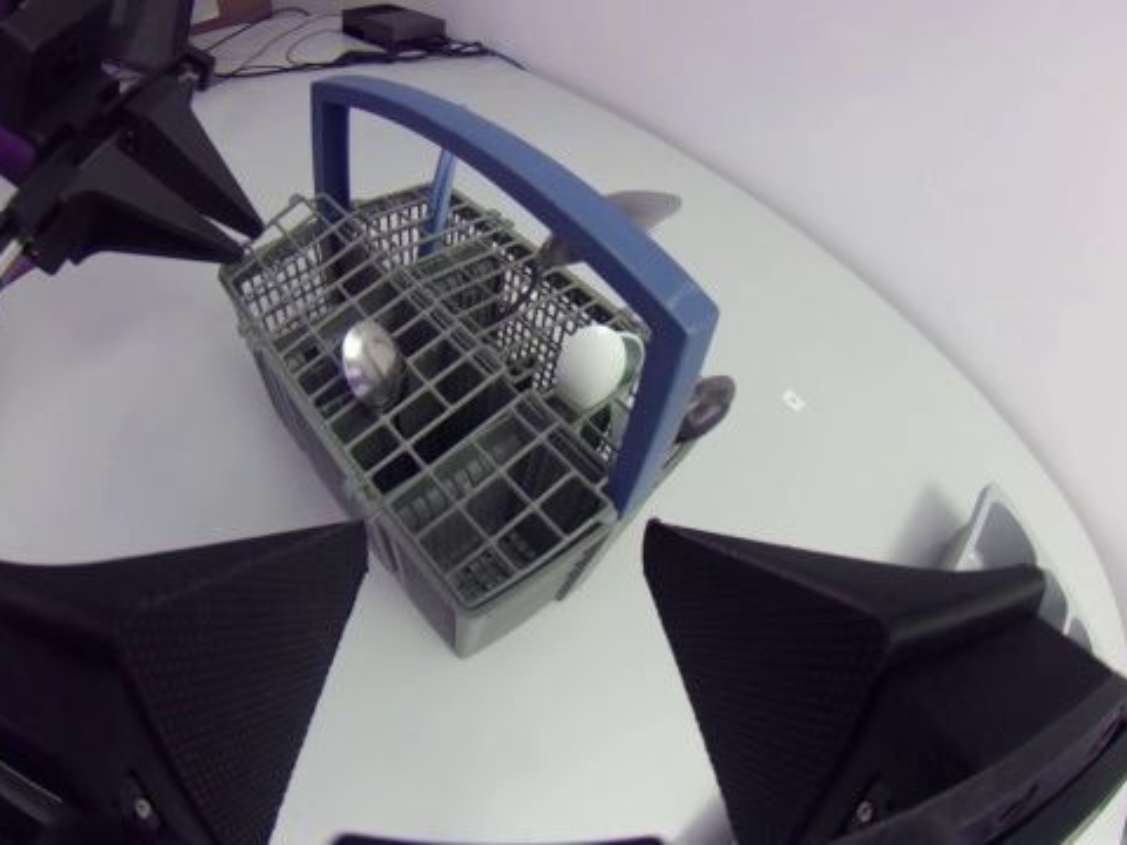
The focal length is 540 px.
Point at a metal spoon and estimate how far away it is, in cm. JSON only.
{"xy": [369, 357], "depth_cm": 19.0}
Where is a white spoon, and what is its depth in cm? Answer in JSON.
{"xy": [592, 364], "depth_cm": 20.3}
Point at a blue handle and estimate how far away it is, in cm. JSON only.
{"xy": [557, 200], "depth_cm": 13.6}
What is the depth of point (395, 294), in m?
0.246
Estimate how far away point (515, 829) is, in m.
0.202
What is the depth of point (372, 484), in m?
0.184
